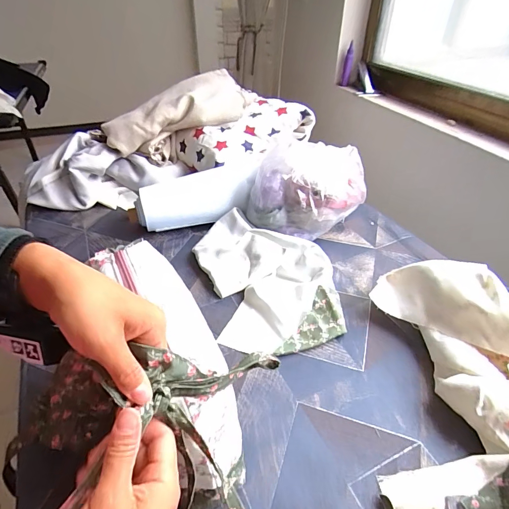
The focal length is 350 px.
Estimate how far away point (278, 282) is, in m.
0.701
